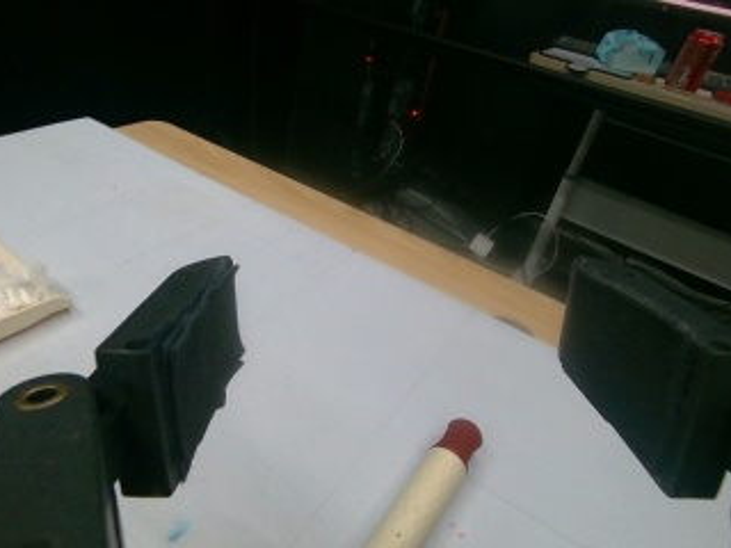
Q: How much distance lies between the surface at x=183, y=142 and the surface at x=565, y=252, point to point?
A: approx. 142.9 cm
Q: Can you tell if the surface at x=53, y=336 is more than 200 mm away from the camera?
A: yes
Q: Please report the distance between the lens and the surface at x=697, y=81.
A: approx. 101.2 cm
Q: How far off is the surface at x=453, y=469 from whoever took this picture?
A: approx. 26.3 cm
